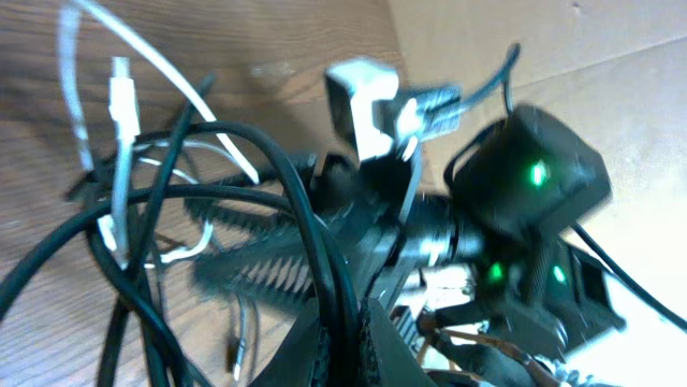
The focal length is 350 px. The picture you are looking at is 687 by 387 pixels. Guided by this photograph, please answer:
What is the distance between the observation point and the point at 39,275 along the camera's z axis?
225mm

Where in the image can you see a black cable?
(311, 232)

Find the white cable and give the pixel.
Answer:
(123, 102)

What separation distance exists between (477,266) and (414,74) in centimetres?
71.8

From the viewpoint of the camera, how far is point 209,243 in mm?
334

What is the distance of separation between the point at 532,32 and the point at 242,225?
2.536 feet

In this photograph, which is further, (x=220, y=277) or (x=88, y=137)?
(x=88, y=137)

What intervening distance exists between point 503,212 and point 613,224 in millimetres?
722

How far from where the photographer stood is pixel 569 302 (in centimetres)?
21.8

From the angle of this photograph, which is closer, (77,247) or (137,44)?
(77,247)

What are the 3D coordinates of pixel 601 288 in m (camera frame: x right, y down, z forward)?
(0.169, 0.063, 0.229)

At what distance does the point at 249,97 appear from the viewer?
411 millimetres

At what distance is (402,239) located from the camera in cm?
18.3

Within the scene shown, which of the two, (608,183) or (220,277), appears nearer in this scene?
(220,277)

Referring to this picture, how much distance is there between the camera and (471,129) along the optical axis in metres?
0.829

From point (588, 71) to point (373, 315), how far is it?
32.33 inches

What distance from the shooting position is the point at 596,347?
0.219 meters

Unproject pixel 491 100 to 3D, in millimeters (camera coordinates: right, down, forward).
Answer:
(327, -212, 790)

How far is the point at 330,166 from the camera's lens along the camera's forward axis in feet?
0.742
